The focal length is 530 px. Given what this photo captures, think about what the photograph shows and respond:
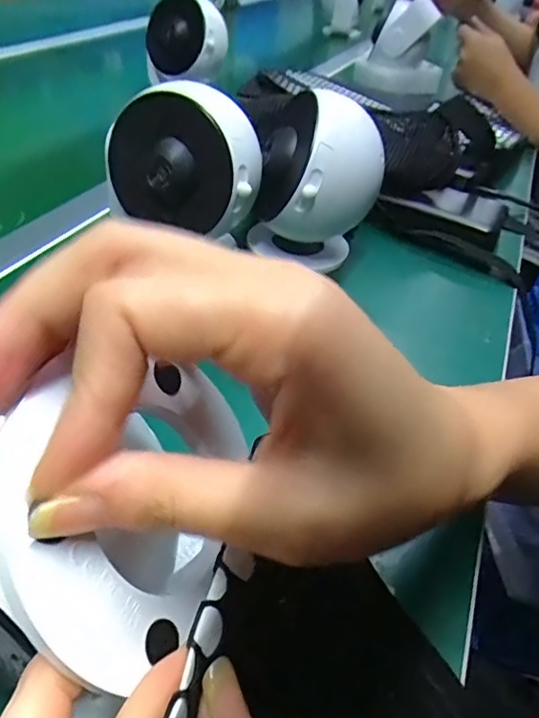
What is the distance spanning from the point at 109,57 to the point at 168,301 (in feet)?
2.552

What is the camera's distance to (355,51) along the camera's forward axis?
1166 millimetres

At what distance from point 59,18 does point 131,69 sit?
71.9 cm

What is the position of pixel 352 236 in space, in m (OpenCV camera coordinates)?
(0.072, -0.107, 0.464)

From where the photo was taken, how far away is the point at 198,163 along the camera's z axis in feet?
1.170

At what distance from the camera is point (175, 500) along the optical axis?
0.103 m

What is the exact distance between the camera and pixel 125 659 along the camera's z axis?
111mm

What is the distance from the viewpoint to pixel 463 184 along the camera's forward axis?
0.533 meters

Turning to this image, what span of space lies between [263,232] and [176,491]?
0.360m

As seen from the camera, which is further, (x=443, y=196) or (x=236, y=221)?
(x=443, y=196)

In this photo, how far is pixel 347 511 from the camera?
0.104m

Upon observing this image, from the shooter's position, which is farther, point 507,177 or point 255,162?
point 507,177

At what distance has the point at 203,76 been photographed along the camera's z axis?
2.314 feet

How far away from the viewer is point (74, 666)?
3.95 inches

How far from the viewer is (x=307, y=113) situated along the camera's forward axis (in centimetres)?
37.1

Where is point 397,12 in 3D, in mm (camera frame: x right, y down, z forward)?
(181, -490, 753)

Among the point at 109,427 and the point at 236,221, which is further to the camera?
the point at 236,221

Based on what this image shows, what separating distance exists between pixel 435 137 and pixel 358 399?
49.3 cm

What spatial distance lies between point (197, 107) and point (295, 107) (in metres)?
0.084

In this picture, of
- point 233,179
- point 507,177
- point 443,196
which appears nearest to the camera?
point 233,179

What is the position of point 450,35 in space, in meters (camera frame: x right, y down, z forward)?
(0.272, -0.486, 0.799)

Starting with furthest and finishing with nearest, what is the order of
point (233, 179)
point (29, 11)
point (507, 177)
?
point (29, 11) > point (507, 177) > point (233, 179)
